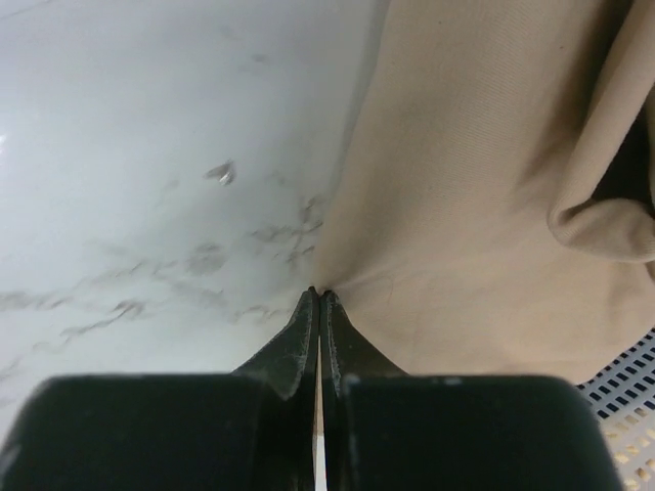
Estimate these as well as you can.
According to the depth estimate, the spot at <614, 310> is 8.5 inches from the camera.
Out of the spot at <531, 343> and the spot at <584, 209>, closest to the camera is the spot at <584, 209>.
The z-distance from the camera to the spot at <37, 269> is 4.5 inches.
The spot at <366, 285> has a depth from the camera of 6.4 inches.
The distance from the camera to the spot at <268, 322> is 6.6 inches.
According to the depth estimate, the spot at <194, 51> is 4.1 inches from the camera.
